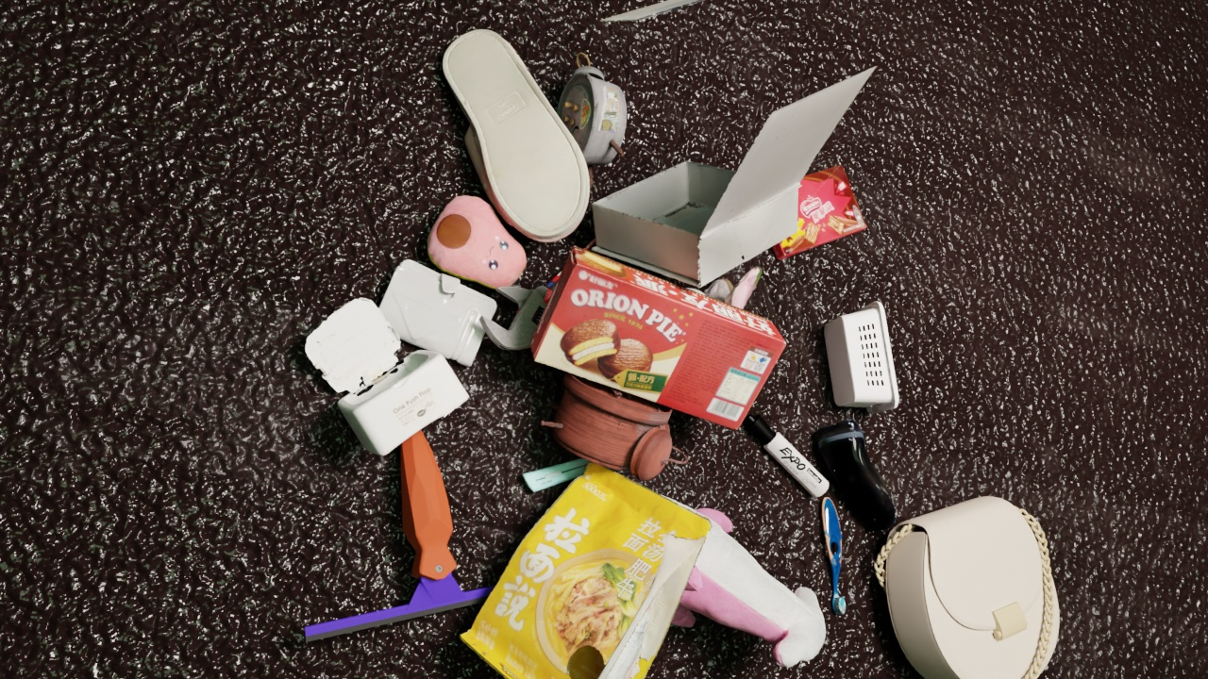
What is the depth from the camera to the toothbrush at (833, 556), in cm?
101.2
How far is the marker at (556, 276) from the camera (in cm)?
97.7
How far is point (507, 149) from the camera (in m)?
0.93
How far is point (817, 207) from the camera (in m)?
1.08
